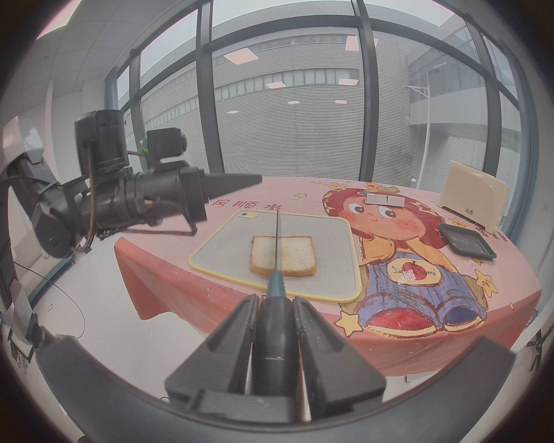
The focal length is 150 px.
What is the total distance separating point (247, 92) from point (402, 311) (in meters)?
1.56

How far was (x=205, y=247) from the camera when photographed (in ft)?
0.80

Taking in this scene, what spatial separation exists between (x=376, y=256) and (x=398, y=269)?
0.04 m

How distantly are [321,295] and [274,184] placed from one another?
46.6 centimetres

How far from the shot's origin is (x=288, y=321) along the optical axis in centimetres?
7.0

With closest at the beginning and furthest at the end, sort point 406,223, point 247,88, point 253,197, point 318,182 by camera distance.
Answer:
point 406,223 < point 253,197 < point 318,182 < point 247,88

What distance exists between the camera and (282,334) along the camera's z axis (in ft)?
0.20

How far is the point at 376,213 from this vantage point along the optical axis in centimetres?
32.1

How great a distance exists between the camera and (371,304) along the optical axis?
13.9 cm

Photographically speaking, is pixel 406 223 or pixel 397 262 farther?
pixel 406 223

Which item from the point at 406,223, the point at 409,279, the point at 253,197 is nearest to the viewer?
the point at 409,279

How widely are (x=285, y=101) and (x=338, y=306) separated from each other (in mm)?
1358

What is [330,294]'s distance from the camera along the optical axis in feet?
0.51

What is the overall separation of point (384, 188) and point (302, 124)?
35.46 inches

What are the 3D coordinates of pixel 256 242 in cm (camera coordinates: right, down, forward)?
(-3.1, 3.4, 23.5)

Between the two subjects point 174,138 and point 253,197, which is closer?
point 174,138

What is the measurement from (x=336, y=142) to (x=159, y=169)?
49.43 inches

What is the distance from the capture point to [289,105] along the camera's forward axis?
101.4 cm

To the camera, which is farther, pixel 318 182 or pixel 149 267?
pixel 318 182

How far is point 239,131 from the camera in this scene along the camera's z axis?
3.970ft

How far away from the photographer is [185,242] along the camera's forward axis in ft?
0.86

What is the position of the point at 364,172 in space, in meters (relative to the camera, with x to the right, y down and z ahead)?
(0.681, -0.381, 1.026)

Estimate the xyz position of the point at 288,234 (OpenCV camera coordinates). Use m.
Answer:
(0.021, 0.023, 0.269)
